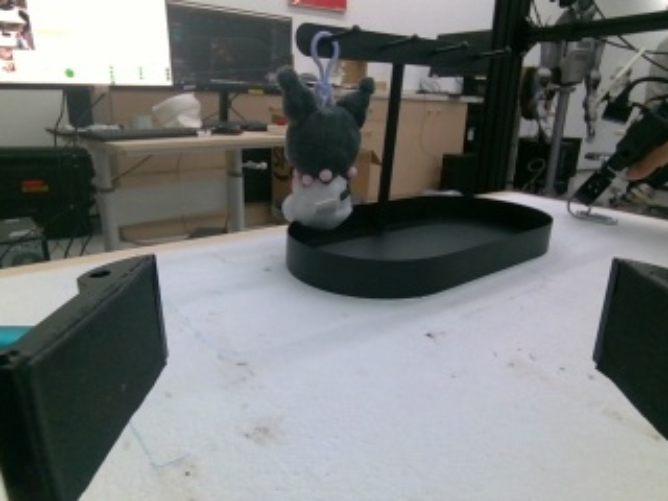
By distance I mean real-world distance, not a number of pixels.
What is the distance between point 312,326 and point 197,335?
0.070 metres

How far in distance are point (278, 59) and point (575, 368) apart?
2009 millimetres

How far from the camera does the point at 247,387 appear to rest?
225mm

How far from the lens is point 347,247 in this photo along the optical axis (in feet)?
1.439

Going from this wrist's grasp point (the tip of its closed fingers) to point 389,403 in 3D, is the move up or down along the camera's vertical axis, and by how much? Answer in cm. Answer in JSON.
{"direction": "down", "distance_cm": 6.6}

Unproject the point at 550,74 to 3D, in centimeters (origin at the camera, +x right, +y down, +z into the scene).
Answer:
(157.7, -128.7, 328.3)

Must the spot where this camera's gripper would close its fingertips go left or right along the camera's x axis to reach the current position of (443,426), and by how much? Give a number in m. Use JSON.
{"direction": "right", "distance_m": 0.039}

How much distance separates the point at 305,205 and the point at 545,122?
3.832 meters

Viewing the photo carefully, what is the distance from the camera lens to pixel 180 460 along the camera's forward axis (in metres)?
0.178

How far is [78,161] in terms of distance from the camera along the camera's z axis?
2.352 meters

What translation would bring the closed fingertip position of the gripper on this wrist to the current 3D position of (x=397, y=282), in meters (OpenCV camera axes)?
(0.036, 0.016, 0.214)

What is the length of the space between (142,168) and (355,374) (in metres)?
2.294

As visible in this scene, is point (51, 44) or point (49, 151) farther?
point (49, 151)

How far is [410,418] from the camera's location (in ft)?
0.676

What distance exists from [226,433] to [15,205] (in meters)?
2.610

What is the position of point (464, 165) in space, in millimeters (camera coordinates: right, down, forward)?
(951, -616, 3297)

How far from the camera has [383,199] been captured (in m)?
0.481

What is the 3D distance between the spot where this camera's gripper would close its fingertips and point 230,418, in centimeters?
12.5

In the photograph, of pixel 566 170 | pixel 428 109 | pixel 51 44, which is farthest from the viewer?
pixel 566 170

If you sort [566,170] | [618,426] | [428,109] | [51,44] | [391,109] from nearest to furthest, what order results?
[618,426]
[391,109]
[51,44]
[428,109]
[566,170]

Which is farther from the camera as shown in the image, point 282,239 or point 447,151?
point 447,151

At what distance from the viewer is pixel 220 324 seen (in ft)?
0.940

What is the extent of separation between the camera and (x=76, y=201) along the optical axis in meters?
2.398

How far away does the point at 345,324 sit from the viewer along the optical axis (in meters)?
0.292

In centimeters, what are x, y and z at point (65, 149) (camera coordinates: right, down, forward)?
(-138.6, -52.4, 232.9)

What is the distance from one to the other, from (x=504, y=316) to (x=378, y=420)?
0.146 meters

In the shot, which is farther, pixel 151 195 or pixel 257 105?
pixel 257 105
